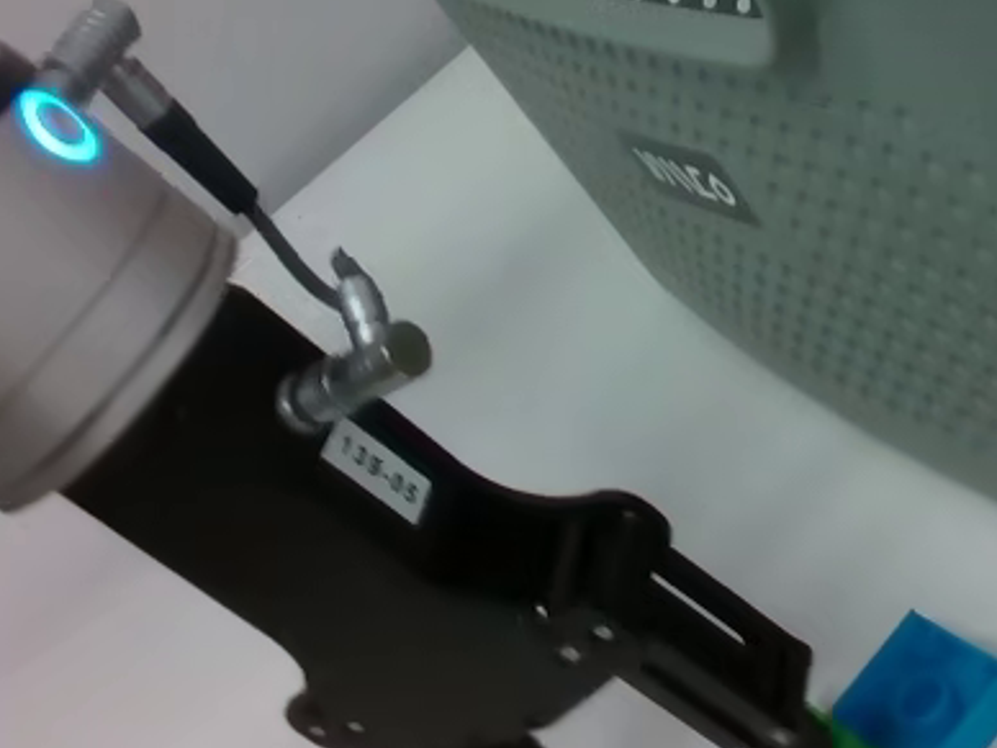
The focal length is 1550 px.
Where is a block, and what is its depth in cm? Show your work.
Pixel: (926, 703)
Edges: (874, 657), (985, 747)
Apparent span = sqrt((985 - 874)**2 + (747 - 657)**2) = 143 px
Actual span ~ 3.2 cm
Depth = focal length * actual span / apparent span = 1550 * 3.2 / 143 = 34.7 cm
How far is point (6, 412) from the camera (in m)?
0.245
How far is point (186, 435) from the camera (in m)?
0.257
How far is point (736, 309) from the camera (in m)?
0.425
